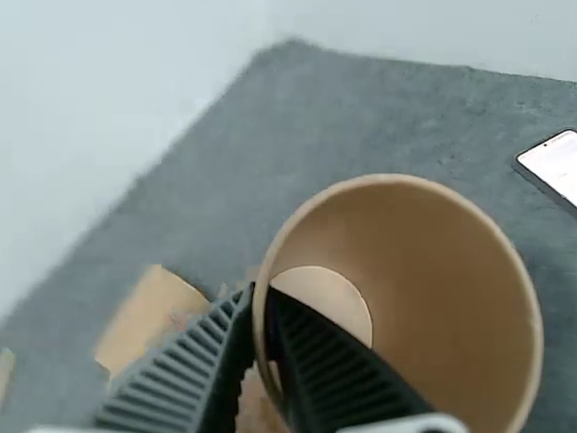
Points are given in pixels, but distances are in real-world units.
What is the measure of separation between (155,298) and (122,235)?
0.193 meters

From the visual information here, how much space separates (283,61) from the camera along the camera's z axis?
74.4 centimetres

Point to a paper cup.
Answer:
(430,278)

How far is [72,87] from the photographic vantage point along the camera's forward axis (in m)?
0.509

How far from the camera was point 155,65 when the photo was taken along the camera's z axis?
23.31 inches

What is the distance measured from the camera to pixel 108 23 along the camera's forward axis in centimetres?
52.1

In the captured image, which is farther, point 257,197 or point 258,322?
point 257,197

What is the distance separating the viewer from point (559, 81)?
0.564m

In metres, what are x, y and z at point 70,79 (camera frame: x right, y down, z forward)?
(-0.231, -0.145, 0.504)

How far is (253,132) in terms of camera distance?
647mm

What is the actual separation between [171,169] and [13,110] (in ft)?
0.684

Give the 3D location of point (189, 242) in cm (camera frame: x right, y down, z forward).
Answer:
(-11.5, 2.9, 54.3)

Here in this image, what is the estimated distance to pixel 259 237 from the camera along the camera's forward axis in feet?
1.710

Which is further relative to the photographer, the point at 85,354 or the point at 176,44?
the point at 176,44

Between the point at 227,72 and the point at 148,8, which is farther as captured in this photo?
the point at 227,72

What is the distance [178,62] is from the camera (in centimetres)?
62.0

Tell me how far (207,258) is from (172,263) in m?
0.042

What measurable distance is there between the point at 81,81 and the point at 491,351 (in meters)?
0.504
